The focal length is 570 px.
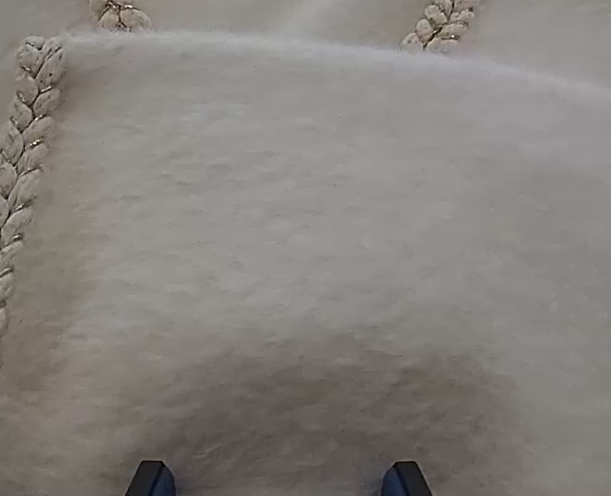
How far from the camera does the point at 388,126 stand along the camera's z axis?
0.510 ft

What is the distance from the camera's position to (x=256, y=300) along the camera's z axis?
12.8 centimetres

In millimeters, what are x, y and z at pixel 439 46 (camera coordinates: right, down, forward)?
(46, -70, 182)

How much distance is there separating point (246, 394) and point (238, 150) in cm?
6.5

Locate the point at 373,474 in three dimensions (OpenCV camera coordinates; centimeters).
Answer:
(1.6, 4.9, 11.7)

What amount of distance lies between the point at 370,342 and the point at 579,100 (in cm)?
11.9

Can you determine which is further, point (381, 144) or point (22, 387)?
point (381, 144)

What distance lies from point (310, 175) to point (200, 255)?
0.117ft

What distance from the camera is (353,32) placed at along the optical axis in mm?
182

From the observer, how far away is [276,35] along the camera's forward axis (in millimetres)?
179

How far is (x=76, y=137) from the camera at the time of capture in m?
0.149

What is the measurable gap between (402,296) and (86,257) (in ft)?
0.254

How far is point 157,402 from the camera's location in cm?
11.6

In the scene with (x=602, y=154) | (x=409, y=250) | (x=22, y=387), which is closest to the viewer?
(x=22, y=387)

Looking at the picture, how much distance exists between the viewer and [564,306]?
140mm

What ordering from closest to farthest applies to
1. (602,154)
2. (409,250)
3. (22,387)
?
(22,387), (409,250), (602,154)

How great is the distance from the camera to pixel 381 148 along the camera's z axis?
0.152 meters

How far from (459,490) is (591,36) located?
0.174 metres

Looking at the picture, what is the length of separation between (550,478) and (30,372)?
126mm

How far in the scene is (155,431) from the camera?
114 millimetres

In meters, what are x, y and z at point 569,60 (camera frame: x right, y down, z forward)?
(0.096, -0.071, 0.184)

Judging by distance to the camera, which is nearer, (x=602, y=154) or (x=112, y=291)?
(x=112, y=291)

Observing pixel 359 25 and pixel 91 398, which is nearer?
pixel 91 398
